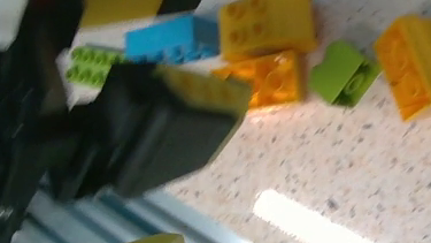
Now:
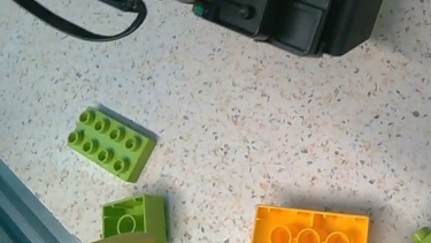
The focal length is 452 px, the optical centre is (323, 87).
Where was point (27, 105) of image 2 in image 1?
hidden
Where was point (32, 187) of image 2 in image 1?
hidden
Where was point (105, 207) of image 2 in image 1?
hidden
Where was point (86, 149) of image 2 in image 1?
[82, 79]
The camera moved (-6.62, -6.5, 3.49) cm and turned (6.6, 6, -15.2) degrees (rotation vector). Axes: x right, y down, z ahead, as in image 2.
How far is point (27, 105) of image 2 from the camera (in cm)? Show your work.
Same point in image 1: hidden, so can't triangulate
Estimated depth ≈ 35.6 cm
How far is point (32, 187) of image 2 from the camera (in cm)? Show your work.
Same point in image 1: hidden, so can't triangulate
Estimated depth ≈ 32.8 cm
